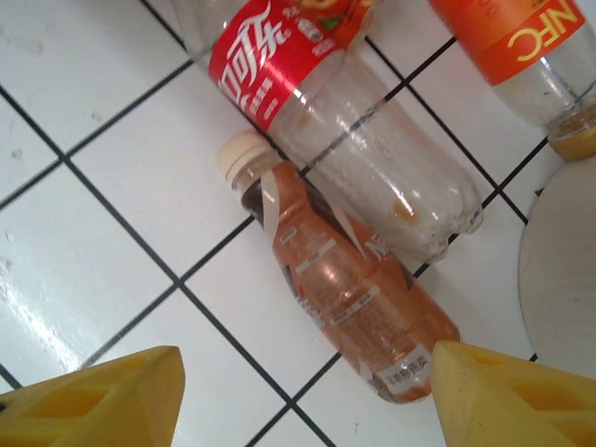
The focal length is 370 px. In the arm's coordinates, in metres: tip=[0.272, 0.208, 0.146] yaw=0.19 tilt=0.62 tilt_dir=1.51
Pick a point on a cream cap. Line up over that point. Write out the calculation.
Cream cap: at (242, 158)
Spot straight below the gripper: (265, 314)
Offset right in the picture ≈ -0.014 m
Offset up in the picture ≈ 0.086 m
Picture right, in the arm's axes = (cos(yaw), sin(yaw)) = (cos(0.19), sin(0.19)) = (0.982, 0.189)
Picture up, in the arm's axes = (-sin(yaw), cos(yaw)) = (-0.189, 0.982)
Move = offset right · picture right + offset up · picture up = -0.014 · (0.982, 0.189) + 0.086 · (-0.189, 0.982) = (-0.030, 0.082) m
New position = tip + move = (0.272, 0.208) + (-0.030, 0.082) = (0.242, 0.290) m
Distance to move = √((-0.030)² + 0.082²) = 0.087 m
Lined up already (within 0.02 m)? 0.087 ≥ 0.02, so no
